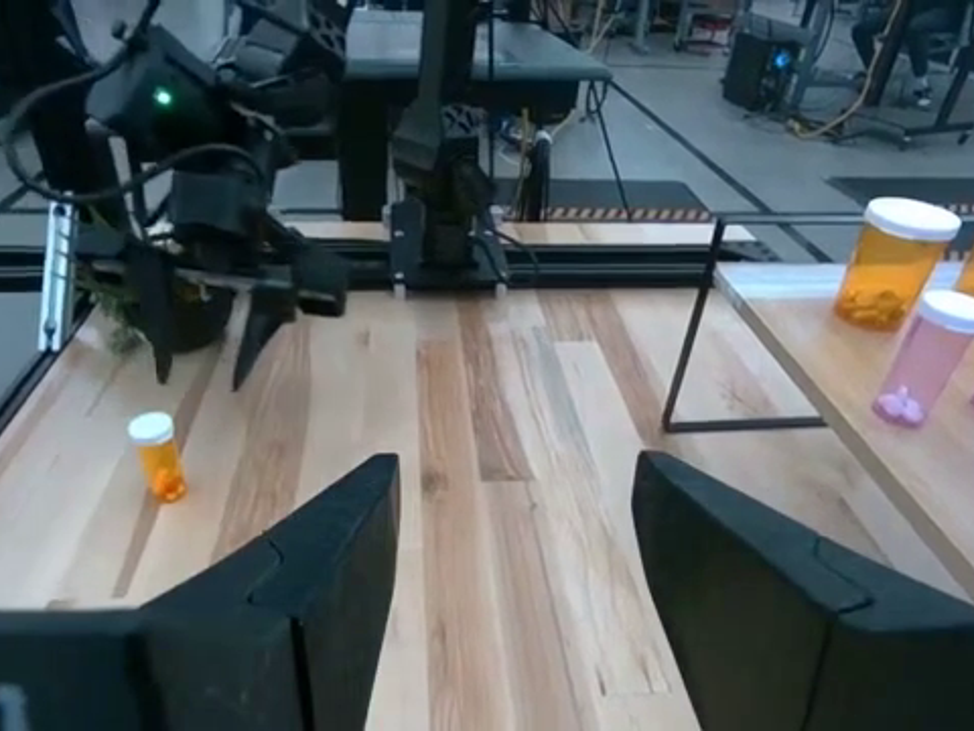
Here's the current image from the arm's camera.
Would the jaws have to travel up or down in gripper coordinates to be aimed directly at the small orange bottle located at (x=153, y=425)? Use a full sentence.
For pointing at the small orange bottle located at (x=153, y=425), the required vertical shift in the gripper's own frame is down.
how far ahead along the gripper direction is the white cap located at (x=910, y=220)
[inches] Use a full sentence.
The remaining forward travel before the fingers are even with the white cap located at (x=910, y=220) is 10.5 inches.
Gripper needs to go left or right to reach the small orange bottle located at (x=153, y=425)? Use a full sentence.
In the photo, the small orange bottle located at (x=153, y=425) is found to the left of the gripper.
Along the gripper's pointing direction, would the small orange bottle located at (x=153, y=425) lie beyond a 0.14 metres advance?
yes
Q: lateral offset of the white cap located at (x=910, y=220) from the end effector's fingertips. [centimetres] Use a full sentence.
The lateral offset of the white cap located at (x=910, y=220) from the gripper fingertips is 23.6 centimetres to the right.
